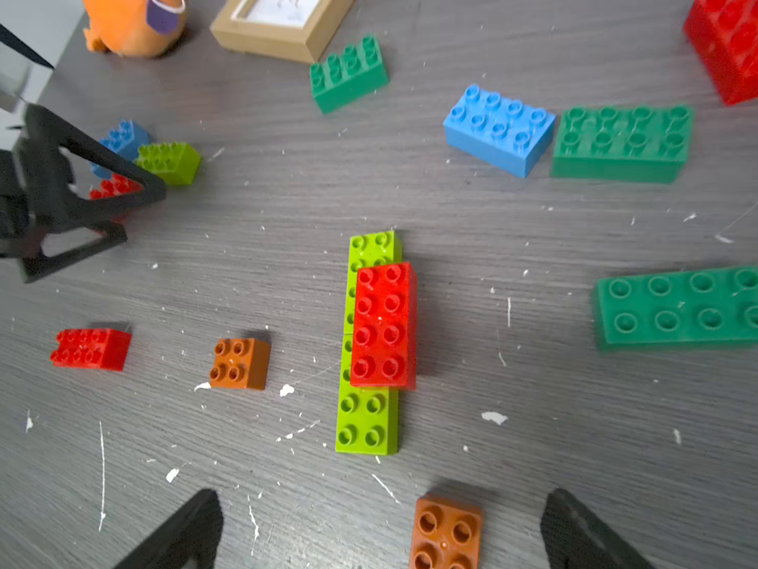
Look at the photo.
Q: If a cloth were dragged sideways across the view toward the left, which would be the final one it met, the orange-brown brick located at x=239, y=370 or the red lego brick located at x=757, y=48?
A: the orange-brown brick
Q: If the camera rolled a half turn around its lens axis, which side of the image would the red lego brick located at x=757, y=48 be on, left or right?
A: left
Q: Scrolling through this picture from its lower end, which of the orange-brown brick located at x=239, y=370 or the red lego brick located at x=757, y=48 do you come across first?
A: the orange-brown brick
Q: A bar sliding in from the right side of the image would reach which one last, the green brick located at x=699, y=308 or the orange-brown brick located at x=239, y=370?
A: the orange-brown brick
Q: If a radar at the camera scanned the scene, which of the orange-brown brick located at x=239, y=370 or the green brick located at x=699, y=308 would give the longer echo delay?
A: the orange-brown brick
Q: A curtain is lowered over the photo from its top edge. Which of the green brick located at x=699, y=308 or the red lego brick located at x=757, y=48 gets covered first?
A: the red lego brick
